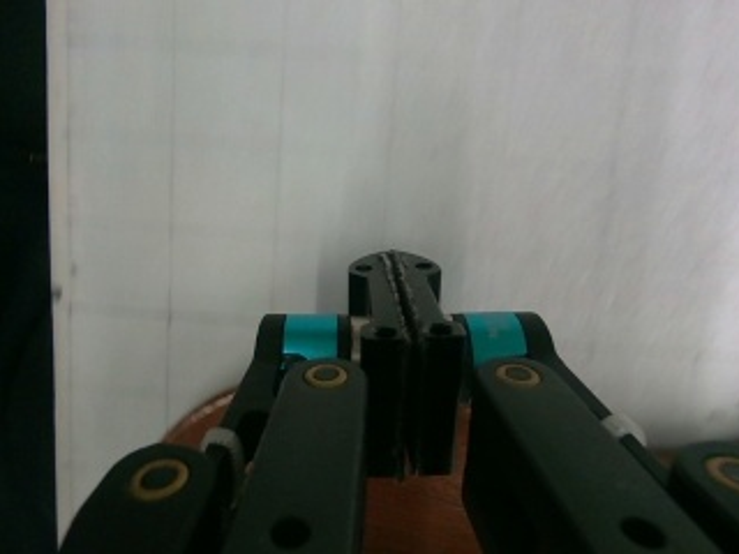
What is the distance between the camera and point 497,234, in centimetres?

11 cm.

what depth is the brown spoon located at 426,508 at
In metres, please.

The depth is 0.10 m.

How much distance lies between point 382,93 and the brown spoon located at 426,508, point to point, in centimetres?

9 cm

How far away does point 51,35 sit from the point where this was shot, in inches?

About 4 in from the camera.

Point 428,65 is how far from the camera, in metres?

Point 428,65 sits about 0.10 m away.

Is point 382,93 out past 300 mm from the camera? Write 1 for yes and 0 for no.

0

